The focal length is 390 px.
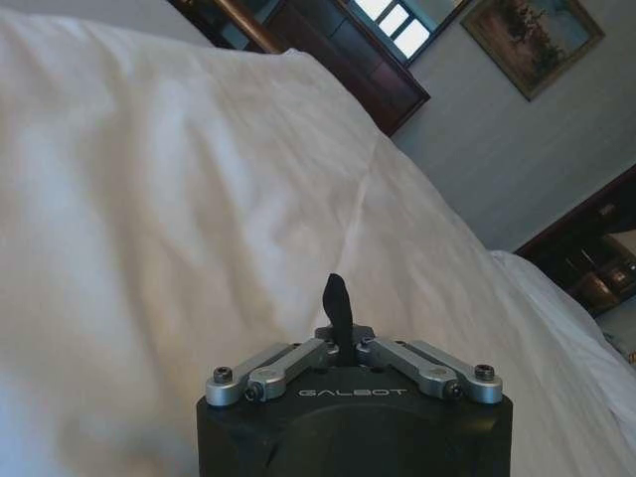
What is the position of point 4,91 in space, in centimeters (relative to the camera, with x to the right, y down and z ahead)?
(-14.8, -7.2, 18.3)

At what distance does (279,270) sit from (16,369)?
15.7cm

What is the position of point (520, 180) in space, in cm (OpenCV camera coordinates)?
(165.1, -52.7, 322.0)

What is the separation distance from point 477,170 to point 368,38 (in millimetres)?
1412

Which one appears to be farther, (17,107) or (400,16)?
(400,16)

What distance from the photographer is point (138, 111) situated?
26.3 centimetres

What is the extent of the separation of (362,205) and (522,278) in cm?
110.4

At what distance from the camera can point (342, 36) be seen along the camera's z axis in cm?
255.3

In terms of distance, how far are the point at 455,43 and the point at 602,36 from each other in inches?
39.61

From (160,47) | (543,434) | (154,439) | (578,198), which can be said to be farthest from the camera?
(578,198)

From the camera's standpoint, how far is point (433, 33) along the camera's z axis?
2868mm

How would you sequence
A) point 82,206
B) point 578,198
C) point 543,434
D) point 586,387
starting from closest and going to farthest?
1. point 82,206
2. point 543,434
3. point 586,387
4. point 578,198

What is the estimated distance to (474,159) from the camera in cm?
320.5

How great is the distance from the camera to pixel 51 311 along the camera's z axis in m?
0.125

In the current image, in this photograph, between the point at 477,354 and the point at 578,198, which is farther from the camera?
the point at 578,198

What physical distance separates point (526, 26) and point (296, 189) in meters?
3.247

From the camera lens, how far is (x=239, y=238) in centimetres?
24.9

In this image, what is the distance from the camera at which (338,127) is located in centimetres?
71.1

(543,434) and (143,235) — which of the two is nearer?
(143,235)

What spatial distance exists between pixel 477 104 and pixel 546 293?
7.332 feet

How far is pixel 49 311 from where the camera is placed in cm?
12.4

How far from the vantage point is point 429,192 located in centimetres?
108.1

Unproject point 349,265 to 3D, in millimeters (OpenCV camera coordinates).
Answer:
(23, 18, 317)
